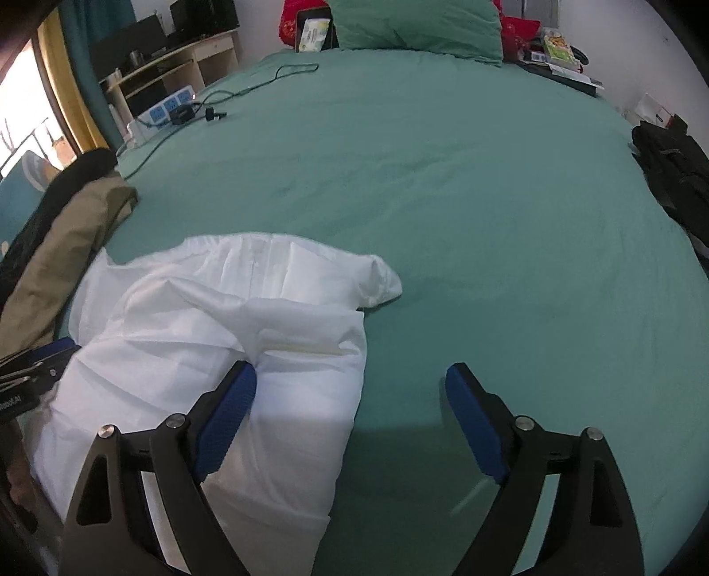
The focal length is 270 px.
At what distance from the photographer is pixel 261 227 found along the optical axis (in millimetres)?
194

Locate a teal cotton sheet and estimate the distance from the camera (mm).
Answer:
(443,186), 201 mm

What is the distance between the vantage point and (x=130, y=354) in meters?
0.117

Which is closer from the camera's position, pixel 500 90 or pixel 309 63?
pixel 500 90

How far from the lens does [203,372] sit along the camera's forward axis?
112mm

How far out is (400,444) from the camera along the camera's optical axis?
0.110 metres

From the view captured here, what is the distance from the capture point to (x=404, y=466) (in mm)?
104

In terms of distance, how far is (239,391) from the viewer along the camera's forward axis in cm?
9.7

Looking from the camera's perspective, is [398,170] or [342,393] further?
[398,170]

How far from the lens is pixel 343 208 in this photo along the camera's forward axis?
0.195 m

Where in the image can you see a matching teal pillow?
(411, 22)

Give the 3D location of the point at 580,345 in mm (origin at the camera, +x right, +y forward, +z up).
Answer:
(137, 120, -32)

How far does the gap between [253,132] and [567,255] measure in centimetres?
38.1

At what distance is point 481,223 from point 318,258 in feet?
0.394

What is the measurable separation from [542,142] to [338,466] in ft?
1.301

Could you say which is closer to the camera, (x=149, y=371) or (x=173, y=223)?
(x=149, y=371)

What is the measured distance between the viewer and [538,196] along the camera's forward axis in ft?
0.628

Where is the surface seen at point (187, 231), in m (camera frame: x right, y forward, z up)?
(-0.149, 0.206, 0.055)

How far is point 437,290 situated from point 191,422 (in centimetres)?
13.6
